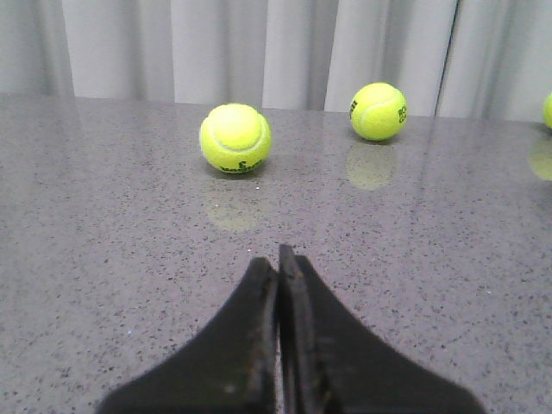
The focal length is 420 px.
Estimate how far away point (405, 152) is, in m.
0.483
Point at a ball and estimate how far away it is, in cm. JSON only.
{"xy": [378, 105], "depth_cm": 47.9}
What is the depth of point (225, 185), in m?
0.389
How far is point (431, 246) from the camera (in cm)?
30.8
